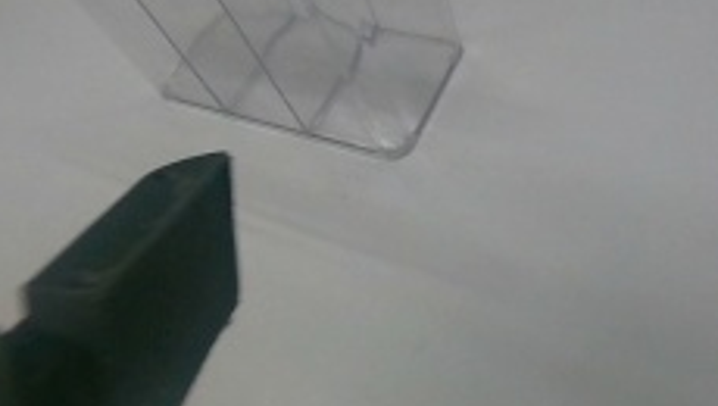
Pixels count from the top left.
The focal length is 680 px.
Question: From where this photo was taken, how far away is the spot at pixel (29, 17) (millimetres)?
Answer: 377 mm

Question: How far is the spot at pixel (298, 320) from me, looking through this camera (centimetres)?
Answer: 22.8 cm

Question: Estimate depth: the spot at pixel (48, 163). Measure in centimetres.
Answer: 30.8 cm

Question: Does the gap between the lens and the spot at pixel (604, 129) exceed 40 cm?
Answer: No

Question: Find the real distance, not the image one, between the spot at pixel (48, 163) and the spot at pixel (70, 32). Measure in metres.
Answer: 0.087 m

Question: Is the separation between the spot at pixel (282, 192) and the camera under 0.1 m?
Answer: No

